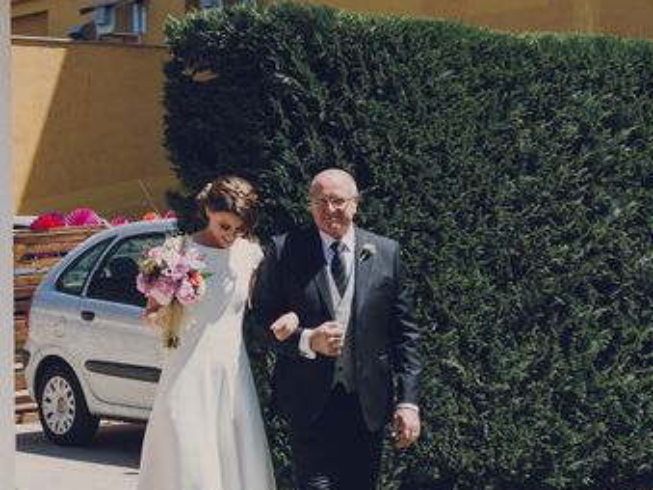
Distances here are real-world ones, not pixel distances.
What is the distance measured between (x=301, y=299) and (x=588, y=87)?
13.2 ft

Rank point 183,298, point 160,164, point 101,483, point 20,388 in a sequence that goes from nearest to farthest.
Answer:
point 183,298
point 101,483
point 20,388
point 160,164

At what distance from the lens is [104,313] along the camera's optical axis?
1399cm

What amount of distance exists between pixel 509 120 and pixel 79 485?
4144 millimetres

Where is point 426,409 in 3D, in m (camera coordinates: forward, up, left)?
(10.47, -0.96, -0.58)

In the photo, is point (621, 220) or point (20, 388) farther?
point (20, 388)

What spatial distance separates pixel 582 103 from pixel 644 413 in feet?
6.67

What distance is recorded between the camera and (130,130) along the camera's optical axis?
2271 centimetres

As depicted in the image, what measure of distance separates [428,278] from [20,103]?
1222 centimetres

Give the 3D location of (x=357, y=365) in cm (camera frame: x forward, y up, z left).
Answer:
(777, -52, -13)

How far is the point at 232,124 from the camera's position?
9943 millimetres

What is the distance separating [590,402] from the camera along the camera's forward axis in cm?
1125

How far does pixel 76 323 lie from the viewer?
14191 mm

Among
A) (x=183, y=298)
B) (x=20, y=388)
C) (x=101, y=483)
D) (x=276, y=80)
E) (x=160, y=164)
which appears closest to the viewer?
(x=183, y=298)

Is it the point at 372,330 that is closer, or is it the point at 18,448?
the point at 372,330

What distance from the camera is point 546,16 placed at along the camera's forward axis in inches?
757

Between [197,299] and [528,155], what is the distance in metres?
3.76

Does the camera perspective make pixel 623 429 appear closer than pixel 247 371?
No

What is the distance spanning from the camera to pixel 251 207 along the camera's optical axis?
788 cm

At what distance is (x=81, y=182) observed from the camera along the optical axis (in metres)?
22.3

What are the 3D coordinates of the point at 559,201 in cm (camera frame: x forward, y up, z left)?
(1107, 26, -142)

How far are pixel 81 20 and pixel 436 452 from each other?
16.0 m

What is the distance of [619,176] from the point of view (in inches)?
449
